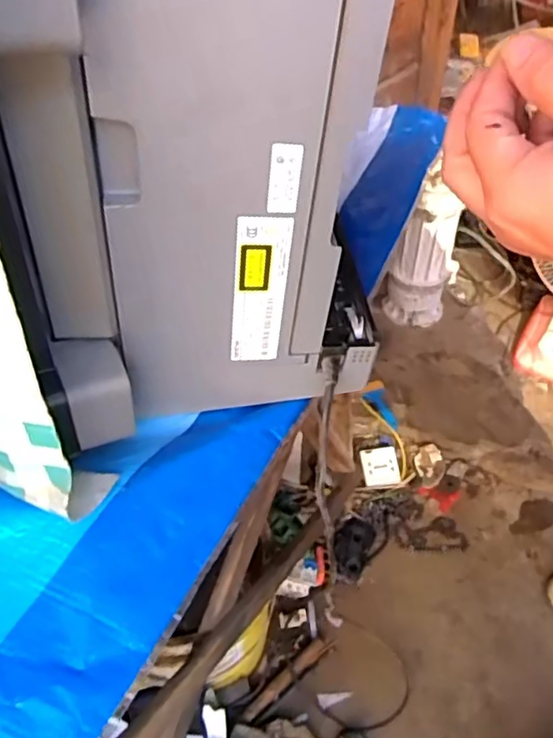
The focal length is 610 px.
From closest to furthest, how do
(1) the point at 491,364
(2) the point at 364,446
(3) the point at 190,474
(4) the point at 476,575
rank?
(3) the point at 190,474, (4) the point at 476,575, (2) the point at 364,446, (1) the point at 491,364

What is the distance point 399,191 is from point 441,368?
3.095 feet

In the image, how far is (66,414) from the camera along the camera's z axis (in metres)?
0.372

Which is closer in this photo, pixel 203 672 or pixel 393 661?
pixel 203 672

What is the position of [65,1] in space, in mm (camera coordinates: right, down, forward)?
(-70, -125, 231)

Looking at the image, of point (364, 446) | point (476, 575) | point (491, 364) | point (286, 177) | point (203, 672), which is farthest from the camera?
point (491, 364)

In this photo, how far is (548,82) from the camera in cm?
23.9

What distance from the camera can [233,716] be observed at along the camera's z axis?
3.298 feet

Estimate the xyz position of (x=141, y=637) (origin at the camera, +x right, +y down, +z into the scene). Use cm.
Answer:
(-7.5, 15.3, 35.1)

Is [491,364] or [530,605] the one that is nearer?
[530,605]

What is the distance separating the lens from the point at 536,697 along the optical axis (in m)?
1.050

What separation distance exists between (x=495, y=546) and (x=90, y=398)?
1.090m

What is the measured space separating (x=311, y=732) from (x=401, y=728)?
15.5 centimetres

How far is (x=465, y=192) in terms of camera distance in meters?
0.290

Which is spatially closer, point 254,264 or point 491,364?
point 254,264

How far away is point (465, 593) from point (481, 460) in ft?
1.050

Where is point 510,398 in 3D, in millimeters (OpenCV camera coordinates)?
(571, 73, 1428)

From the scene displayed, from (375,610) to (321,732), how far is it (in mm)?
235

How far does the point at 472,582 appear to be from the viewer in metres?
1.197

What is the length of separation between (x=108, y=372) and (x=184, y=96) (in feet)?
0.534

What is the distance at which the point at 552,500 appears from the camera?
4.275ft

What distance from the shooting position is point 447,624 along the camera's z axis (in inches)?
43.35

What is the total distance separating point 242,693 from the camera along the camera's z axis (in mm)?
1035
